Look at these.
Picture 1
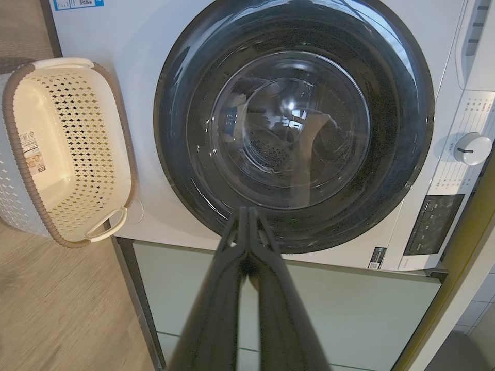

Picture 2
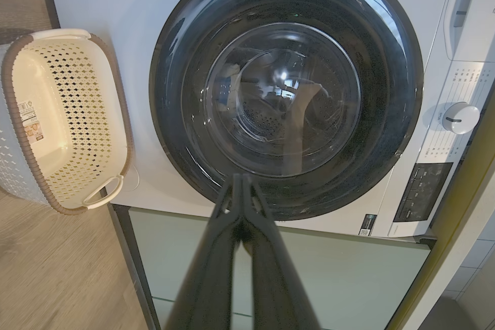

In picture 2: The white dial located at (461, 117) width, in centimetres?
5 centimetres
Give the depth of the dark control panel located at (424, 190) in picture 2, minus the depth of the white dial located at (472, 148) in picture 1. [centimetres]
8 centimetres
